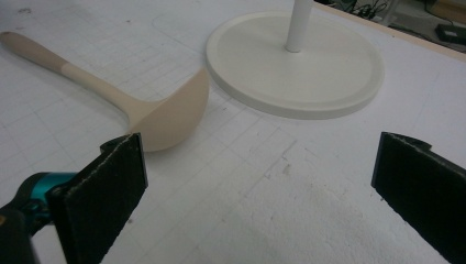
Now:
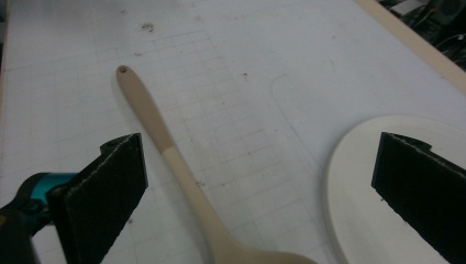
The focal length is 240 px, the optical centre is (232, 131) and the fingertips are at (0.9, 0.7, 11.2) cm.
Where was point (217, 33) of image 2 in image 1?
[95, 4]
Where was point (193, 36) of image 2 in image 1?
[73, 9]
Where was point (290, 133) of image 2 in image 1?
[174, 43]
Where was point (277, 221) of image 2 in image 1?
[176, 88]
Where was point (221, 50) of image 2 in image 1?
[102, 12]
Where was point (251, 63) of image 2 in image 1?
[131, 14]
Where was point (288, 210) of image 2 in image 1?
[184, 80]
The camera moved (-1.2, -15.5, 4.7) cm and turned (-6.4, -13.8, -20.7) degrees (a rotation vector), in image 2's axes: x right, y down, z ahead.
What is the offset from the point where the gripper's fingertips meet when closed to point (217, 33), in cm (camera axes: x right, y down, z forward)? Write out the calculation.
Match in image 1: (95, 4)
Lens distortion: small
Without the rotation = (95, 4) rotated by (6.4, 13.8, 20.7) degrees = (211, -51)
Disparity in y = -51 - 33 = -84 px
Pixels from centre = -51 - 131 = -182 px
Depth = (focal length × move down - pixels from centre × move ahead) / disparity = (240 × (-15.5) - (-182) × 4.7) / (-84) = (-3720 - (-855.4)) / (-84) = -2864.6 / (-84) = 34.1 cm
Right of the camera = (x - centre x) × depth / focal length = (217 - 232) × 34.1 / 240 = -2.1 cm
Down from the camera = (y - centre y) × depth / focal length = (33 - 131) × 34.1 / 240 = -13.9 cm
Offset = (right, down, depth) - fingertips = (-2.1, -13.9, 34.1) - (0.9, 0.7, 11.2) = (-3.0, -14.6, 22.9) cm
Would the fingertips close on that exact spot? no
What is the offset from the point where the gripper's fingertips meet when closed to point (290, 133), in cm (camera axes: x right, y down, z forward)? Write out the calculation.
Match in image 1: (174, 43)
Lens distortion: small
Without the rotation = (174, 43) rotated by (6.4, 13.8, 20.7) degrees = (271, 8)
Disparity in y = 8 - 133 = -125 px
Pixels from centre = 8 - 131 = -123 px
Depth = (focal length × move down - pixels from centre × move ahead) / disparity = (240 × (-15.5) - (-123) × 4.7) / (-125) = (-3720 - (-578.1)) / (-125) = -3141.9 / (-125) = 25.1 cm
Right of the camera = (x - centre x) × depth / focal length = (290 - 232) × 25.1 / 240 = 6.1 cm
Down from the camera = (y - centre y) × depth / focal length = (133 - 131) × 25.1 / 240 = 0.2 cm
Offset = (right, down, depth) - fingertips = (6.1, 0.2, 25.1) - (0.9, 0.7, 11.2) = (5.2, -0.5, 13.9) cm
Would the fingertips close on that exact spot? no
